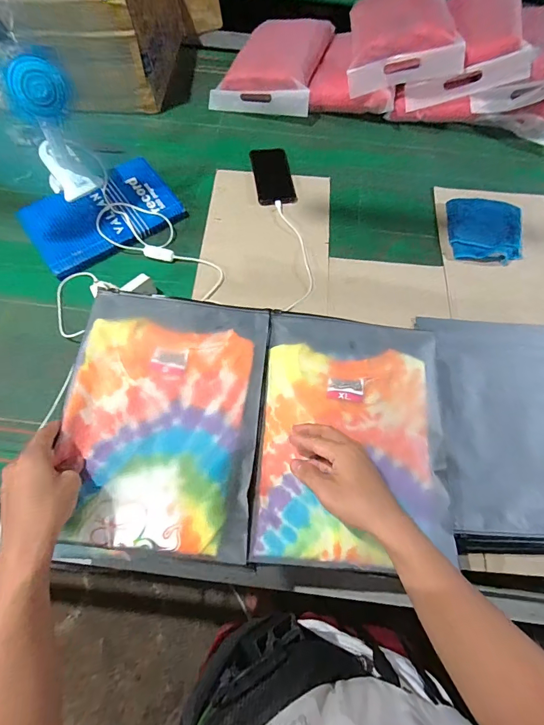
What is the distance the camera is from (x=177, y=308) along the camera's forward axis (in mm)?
573

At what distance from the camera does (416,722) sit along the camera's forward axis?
0.361m

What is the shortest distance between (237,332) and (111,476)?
251 mm

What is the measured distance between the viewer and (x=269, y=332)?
1.883ft

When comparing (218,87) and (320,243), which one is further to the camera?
(218,87)

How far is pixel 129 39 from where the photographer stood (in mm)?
775

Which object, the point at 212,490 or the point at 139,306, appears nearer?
the point at 212,490

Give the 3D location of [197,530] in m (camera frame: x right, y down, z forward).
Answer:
(-0.086, 0.195, 0.442)

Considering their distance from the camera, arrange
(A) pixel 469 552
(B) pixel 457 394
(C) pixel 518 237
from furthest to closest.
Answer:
(C) pixel 518 237 → (B) pixel 457 394 → (A) pixel 469 552

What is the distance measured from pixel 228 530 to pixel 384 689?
0.755ft

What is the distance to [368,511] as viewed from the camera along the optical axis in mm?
375

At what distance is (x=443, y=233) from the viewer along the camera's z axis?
2.594 feet

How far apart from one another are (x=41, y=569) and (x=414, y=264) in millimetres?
742

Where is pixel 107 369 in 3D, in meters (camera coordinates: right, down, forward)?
(-0.220, 0.010, 0.510)

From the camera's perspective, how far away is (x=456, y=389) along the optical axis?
0.656 metres

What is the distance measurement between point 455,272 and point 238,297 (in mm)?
432

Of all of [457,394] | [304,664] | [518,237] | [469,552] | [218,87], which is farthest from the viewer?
[218,87]

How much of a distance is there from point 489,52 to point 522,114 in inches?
6.85

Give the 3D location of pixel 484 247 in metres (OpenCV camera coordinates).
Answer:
(0.426, -0.231, 0.767)

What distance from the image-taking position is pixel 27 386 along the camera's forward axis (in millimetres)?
654

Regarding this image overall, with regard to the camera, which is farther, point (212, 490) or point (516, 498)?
point (516, 498)

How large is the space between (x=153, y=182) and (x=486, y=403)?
30.28 inches

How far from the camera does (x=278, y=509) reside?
46.8cm
